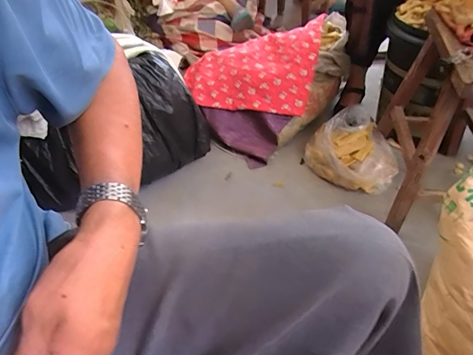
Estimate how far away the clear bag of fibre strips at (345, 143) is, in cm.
110.5
